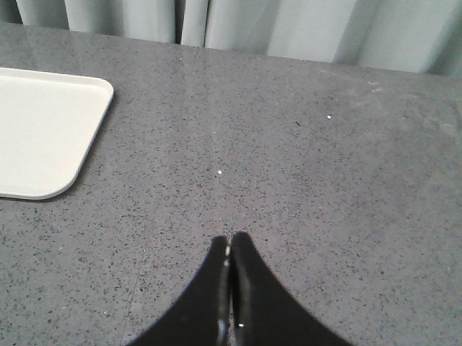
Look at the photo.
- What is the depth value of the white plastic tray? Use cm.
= 45.4
